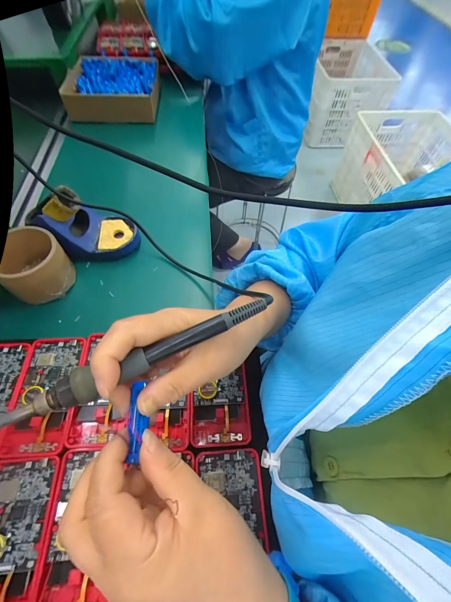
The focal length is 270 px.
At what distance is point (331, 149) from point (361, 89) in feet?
1.15

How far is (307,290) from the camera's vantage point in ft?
0.87

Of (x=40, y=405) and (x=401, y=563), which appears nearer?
(x=401, y=563)

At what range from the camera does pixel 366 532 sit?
0.11 m

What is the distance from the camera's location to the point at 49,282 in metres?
0.35

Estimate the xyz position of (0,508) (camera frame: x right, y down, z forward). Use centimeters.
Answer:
(-20.3, 18.7, 24.4)

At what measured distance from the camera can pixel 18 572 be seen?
224mm

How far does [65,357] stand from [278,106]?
0.82m

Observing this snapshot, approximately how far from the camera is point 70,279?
0.39m

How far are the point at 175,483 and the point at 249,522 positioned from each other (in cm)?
13.8

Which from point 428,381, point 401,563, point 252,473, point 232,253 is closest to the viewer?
point 401,563

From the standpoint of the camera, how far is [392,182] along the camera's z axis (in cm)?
121.6

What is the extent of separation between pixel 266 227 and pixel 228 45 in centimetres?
91.4

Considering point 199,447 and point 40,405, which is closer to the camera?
point 40,405

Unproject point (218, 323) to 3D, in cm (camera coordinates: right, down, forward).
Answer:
(-0.5, 1.6, 18.8)

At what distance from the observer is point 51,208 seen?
35.7 centimetres

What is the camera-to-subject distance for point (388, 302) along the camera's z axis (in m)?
0.20

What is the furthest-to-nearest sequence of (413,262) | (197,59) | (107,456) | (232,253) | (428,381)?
(232,253), (197,59), (413,262), (107,456), (428,381)

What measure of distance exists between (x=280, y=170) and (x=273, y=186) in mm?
64

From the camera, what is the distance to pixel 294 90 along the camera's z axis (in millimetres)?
758

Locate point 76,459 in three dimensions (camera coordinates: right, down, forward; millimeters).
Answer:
(-146, 154, 265)

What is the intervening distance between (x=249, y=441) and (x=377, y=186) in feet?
4.63

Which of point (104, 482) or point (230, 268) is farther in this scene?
point (230, 268)
